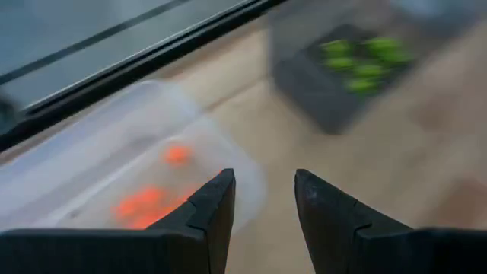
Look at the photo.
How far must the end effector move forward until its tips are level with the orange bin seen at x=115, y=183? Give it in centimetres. 12.3 centimetres
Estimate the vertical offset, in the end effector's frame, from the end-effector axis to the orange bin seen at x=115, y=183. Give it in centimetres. down 7.2 centimetres
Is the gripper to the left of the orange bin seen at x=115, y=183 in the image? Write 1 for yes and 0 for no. 0
